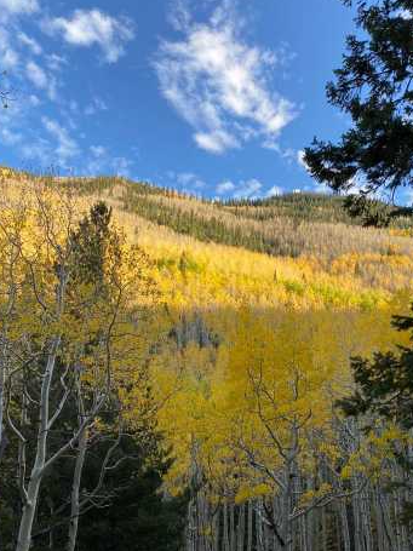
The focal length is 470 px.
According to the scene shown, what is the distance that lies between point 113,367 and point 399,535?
10182 mm

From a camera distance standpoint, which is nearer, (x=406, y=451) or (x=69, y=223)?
(x=69, y=223)

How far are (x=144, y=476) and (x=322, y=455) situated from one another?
8.97 metres

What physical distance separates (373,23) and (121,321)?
6.21m

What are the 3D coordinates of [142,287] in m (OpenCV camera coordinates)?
(-1.24, 0.26, 9.13)

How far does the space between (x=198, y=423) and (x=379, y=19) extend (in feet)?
34.4

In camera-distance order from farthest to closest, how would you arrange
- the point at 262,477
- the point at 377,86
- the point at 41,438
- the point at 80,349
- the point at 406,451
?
the point at 406,451
the point at 262,477
the point at 80,349
the point at 41,438
the point at 377,86

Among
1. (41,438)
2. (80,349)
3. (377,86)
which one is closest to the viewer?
(377,86)

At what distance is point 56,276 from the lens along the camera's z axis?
29.6 feet

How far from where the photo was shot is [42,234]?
881 cm

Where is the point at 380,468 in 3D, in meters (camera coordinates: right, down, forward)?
(4.57, 5.05, 11.64)

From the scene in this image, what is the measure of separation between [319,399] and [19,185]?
748cm

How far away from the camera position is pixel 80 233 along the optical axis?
9.66 m

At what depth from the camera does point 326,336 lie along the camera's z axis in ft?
60.3

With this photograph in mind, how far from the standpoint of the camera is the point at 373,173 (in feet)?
18.8

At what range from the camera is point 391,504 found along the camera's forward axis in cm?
1435

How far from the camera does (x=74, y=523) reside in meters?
8.42

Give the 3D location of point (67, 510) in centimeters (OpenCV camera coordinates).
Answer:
(-312, 527, 1017)

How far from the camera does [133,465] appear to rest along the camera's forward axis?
10.7 meters

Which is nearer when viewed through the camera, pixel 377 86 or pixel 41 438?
pixel 377 86

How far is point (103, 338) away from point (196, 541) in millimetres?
10826

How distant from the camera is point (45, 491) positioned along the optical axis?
400 inches

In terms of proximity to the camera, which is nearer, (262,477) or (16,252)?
(16,252)
